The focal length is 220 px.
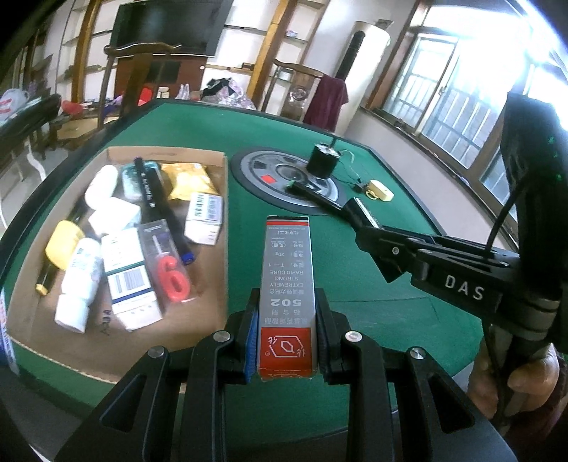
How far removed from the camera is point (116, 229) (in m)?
0.159

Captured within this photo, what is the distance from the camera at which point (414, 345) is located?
0.681ft

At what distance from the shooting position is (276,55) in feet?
4.817

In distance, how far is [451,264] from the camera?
7.2cm

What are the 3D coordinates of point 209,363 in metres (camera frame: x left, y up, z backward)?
(0.025, -0.041, -0.062)

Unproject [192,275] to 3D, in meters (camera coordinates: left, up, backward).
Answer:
(0.084, -0.031, -0.187)

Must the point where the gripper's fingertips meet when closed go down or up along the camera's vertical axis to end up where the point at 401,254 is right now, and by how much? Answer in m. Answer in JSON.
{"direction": "up", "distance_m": 0.027}

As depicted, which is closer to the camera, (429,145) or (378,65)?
(429,145)

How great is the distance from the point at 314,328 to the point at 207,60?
7.555ft

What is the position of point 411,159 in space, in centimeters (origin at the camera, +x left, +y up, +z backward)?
(-89.1, 57.6, -126.2)

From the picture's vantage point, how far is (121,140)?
31.1 centimetres

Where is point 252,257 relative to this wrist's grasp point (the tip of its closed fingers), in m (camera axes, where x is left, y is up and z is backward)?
(0.034, 0.018, -0.098)

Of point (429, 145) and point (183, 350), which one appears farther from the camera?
point (429, 145)

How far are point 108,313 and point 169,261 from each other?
0.240 feet

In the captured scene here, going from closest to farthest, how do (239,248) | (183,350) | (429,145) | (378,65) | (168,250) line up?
1. (183,350)
2. (168,250)
3. (239,248)
4. (429,145)
5. (378,65)

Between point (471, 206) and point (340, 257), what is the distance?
1.127m

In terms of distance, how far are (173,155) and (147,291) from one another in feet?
0.744

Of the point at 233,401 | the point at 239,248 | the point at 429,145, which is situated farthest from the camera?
the point at 429,145

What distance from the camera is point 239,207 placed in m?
0.279

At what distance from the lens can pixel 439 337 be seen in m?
0.228

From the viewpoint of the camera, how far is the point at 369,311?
0.744 ft

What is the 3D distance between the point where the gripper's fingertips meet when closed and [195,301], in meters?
0.087

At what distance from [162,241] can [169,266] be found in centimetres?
2.7

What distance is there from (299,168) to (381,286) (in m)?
0.269

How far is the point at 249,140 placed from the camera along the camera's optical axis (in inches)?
17.55

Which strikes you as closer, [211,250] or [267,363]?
[267,363]

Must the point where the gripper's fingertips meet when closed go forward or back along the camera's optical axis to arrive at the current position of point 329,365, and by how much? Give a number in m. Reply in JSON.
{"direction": "back", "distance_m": 0.065}
